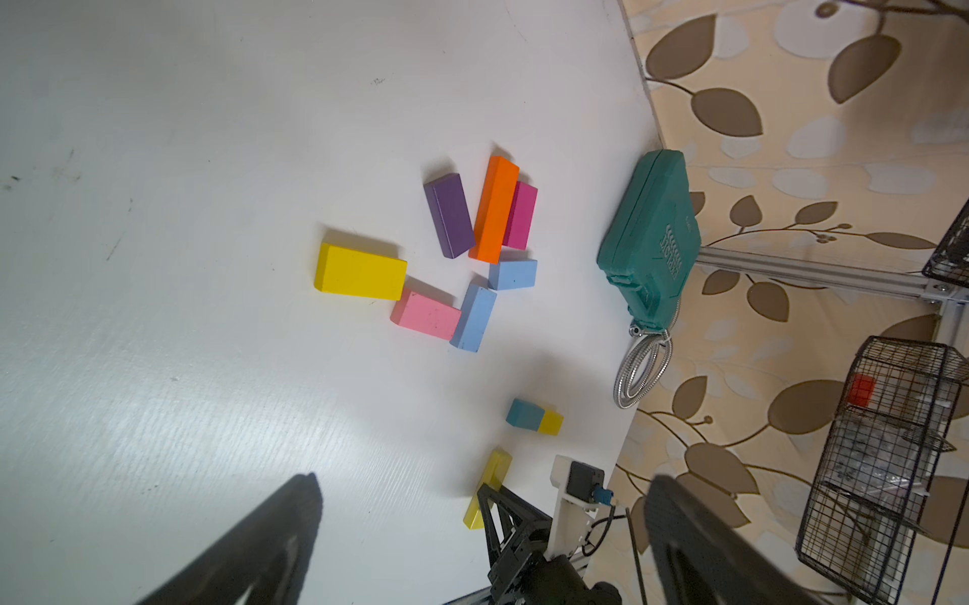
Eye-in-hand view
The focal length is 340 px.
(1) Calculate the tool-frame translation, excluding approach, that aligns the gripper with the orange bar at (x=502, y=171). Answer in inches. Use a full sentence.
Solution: The alignment correction needed for the orange bar at (x=502, y=171) in gripper coordinates is 0.7 inches to the right and 1.9 inches up.
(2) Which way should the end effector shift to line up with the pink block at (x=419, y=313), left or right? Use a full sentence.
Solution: In the photo, the pink block at (x=419, y=313) is found to the left of the gripper.
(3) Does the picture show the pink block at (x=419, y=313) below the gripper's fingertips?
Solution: No.
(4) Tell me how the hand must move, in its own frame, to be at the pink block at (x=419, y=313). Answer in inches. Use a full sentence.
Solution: The fingertips will meet the pink block at (x=419, y=313) after a gripper-frame move of 2.1 inches to the left, 1.9 inches down and 7.2 inches forward.
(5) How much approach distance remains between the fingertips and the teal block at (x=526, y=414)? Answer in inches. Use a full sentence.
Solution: Looking down the gripper's axis, the fingertips are behind the teal block at (x=526, y=414) by 10.2 inches.
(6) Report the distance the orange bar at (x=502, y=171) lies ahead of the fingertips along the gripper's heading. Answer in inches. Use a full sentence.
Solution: The gripper's remaining advance to be level with the orange bar at (x=502, y=171) is 10.2 inches.
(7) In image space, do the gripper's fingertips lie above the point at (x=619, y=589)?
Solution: Yes.
